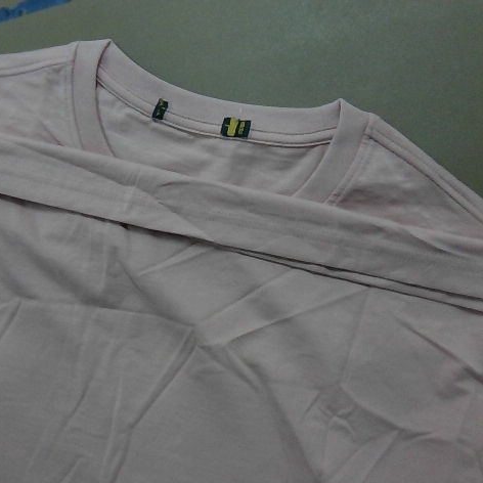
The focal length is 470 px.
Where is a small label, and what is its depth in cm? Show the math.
Pixel: (233, 128)
Edges: (222, 126), (249, 128)
Apparent span = sqrt((249 - 222)^2 + (128 - 126)^2) = 27 px
Actual span ≈ 1.6 cm
Depth = focal length * actual span / apparent span = 470 * 1.6 / 27 = 27.9 cm
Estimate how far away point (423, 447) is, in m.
0.260
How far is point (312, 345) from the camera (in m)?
0.275
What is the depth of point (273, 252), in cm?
28.2
